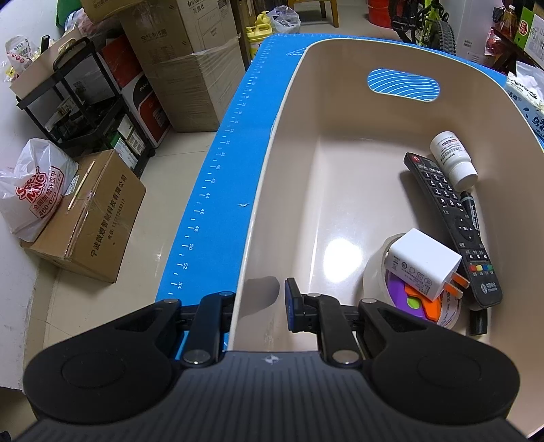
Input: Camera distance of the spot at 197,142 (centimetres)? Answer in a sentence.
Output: From where the picture was taken, the spot at 197,142 is about 97.7 centimetres away.
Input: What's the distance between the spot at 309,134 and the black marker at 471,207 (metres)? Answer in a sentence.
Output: The real-world distance between the spot at 309,134 and the black marker at 471,207 is approximately 0.178 metres.
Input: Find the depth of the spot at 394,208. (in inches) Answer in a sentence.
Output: The depth of the spot at 394,208 is 8.8 inches.
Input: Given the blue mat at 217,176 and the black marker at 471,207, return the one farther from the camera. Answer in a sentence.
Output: Checking the blue mat at 217,176 against the black marker at 471,207, the farther from the camera turns out to be the blue mat.
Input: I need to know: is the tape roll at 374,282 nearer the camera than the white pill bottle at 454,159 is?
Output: yes
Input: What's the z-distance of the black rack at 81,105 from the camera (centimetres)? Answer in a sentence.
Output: In this image, the depth of the black rack at 81,105 is roughly 54.8 centimetres.
